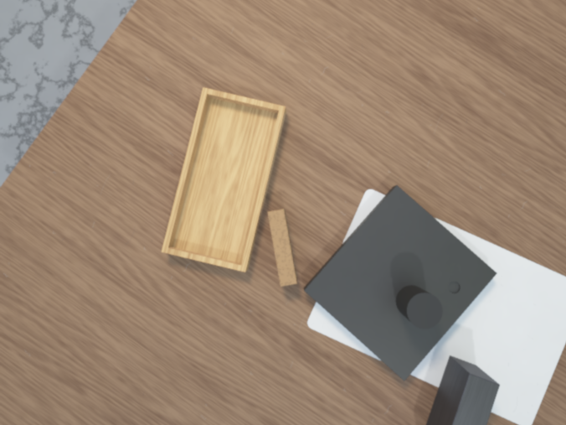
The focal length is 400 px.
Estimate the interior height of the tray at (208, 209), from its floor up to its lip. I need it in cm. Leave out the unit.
1.7
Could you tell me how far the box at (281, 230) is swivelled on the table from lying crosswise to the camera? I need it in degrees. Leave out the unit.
80
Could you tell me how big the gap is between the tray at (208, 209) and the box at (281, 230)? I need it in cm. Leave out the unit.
1.0
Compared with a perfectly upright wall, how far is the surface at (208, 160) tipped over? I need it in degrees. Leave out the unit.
90
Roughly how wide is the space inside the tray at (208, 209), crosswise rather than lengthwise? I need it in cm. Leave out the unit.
9.8
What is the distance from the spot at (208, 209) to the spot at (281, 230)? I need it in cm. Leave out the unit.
10.6
